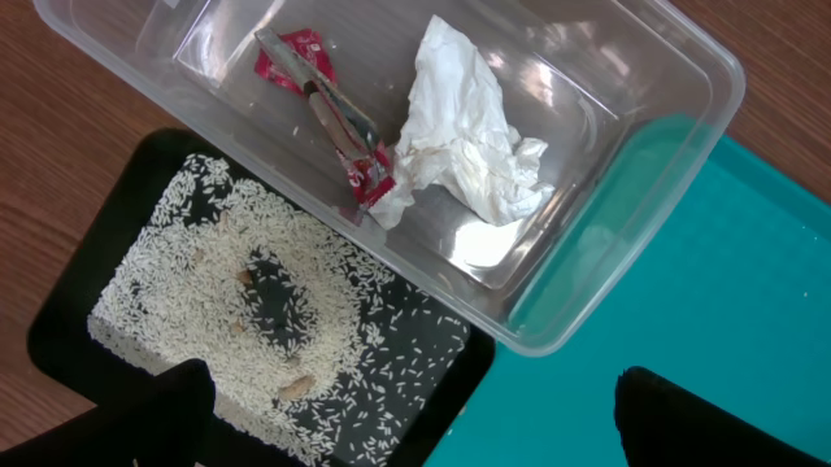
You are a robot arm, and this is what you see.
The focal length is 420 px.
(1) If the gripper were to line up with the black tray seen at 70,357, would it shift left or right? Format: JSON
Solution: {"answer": "left"}
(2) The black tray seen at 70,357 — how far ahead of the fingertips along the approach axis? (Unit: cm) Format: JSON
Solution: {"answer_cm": 15.7}
